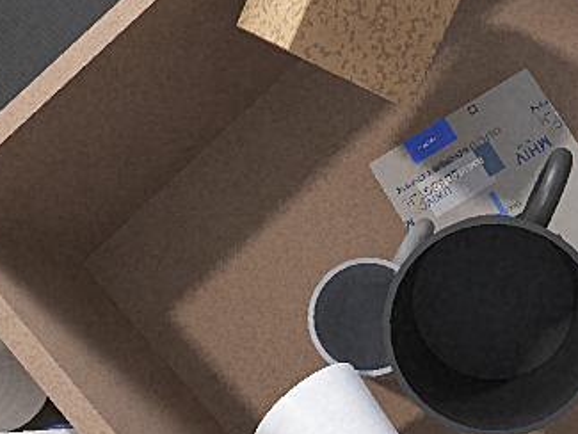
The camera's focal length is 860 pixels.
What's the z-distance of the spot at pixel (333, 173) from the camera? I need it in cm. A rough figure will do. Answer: 57 cm
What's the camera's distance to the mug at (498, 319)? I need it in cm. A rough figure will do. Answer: 45 cm
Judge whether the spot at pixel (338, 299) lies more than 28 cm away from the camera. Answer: Yes
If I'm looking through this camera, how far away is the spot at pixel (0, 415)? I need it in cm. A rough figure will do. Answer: 46 cm
